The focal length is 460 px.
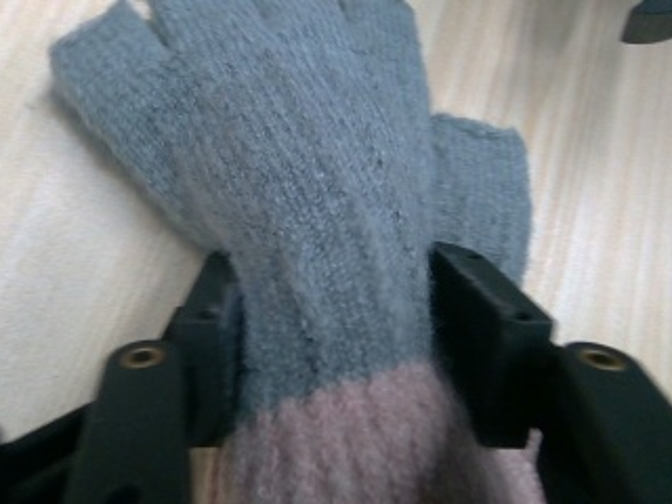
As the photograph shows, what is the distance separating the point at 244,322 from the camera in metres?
0.08

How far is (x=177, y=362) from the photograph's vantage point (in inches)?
2.52

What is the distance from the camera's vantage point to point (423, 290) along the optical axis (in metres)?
0.09

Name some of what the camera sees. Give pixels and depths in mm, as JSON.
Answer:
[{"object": "glove", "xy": [320, 211], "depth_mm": 85}]

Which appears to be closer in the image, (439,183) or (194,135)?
(194,135)

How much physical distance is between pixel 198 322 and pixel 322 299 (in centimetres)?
2.3

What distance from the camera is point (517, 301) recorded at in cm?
7.8

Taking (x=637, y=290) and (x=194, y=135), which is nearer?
(x=194, y=135)

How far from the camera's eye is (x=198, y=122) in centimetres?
8.8

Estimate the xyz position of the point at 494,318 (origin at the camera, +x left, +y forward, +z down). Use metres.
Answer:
(-0.025, 0.075, 0.011)

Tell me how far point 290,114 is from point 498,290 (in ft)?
0.17

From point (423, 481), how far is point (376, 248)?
41mm

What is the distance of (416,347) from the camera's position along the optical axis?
0.283ft

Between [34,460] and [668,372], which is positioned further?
[668,372]

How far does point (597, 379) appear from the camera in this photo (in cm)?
6.5

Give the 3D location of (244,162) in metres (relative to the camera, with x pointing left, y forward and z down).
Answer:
(0.017, 0.085, -0.017)

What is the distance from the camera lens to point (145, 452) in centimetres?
4.9

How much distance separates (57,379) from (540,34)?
7.03 inches
